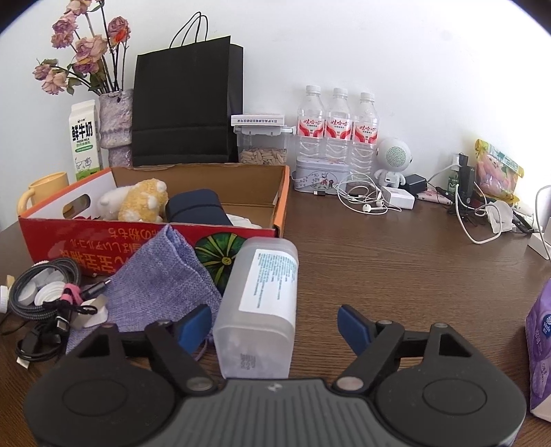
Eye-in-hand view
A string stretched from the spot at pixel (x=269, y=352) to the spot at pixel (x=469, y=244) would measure 404 millimeters.
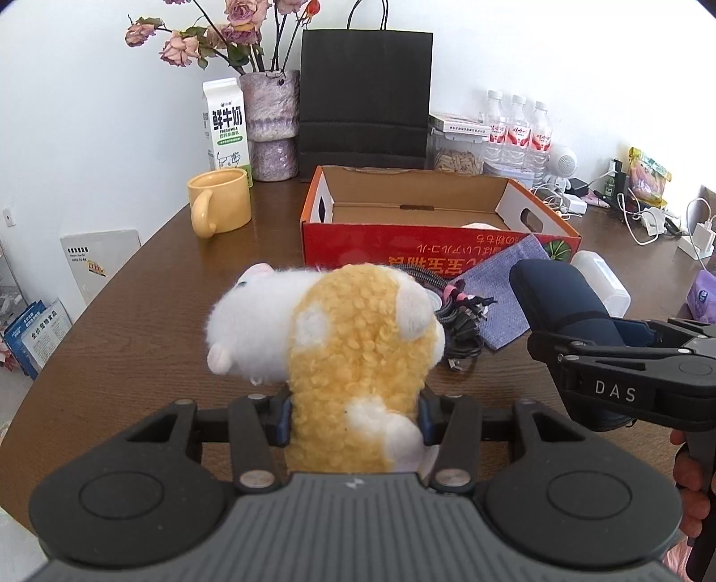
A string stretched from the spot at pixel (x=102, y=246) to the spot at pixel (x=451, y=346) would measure 1144 millimeters.
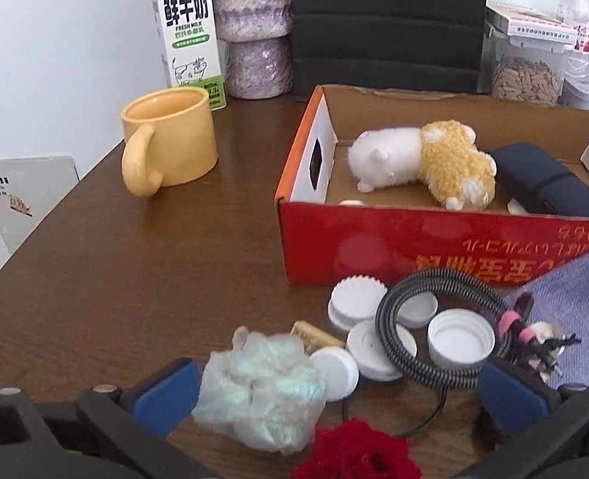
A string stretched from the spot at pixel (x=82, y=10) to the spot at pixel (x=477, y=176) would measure 775 millimeters.
